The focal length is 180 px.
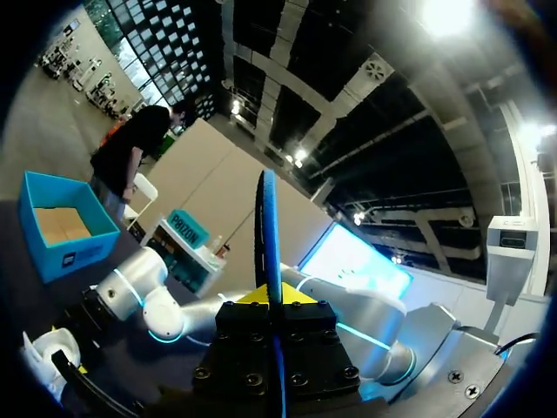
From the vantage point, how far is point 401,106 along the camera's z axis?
141.96 inches

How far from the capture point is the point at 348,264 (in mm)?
1693

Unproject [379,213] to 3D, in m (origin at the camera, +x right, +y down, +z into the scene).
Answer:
(4.593, 0.018, 7.310)

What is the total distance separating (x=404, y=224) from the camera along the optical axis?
6641 millimetres

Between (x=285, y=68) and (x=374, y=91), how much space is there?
306.2 cm

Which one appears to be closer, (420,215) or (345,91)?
(345,91)

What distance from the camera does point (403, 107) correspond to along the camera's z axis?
3.582 metres

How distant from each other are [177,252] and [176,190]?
0.872 metres

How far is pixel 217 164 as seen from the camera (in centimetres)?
217.1

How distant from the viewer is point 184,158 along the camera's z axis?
2.106 m

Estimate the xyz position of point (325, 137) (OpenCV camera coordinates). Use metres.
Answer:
(1.834, -2.903, 6.428)

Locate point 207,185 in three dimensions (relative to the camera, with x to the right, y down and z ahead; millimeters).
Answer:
(-844, -345, 2115)

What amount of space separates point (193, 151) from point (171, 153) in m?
0.332

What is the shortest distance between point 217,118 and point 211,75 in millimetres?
2580

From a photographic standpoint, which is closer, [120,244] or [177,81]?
[120,244]

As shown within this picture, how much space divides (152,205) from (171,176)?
1.498 ft

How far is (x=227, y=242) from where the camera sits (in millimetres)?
2004

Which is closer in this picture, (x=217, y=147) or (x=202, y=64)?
(x=217, y=147)

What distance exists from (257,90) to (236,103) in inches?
67.08

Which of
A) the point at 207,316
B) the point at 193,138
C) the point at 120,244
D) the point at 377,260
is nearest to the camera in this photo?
the point at 207,316

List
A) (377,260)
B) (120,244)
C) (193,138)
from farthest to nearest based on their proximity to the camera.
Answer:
(193,138), (377,260), (120,244)

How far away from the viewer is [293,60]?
14.443 ft

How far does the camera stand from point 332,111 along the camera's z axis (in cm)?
525.6
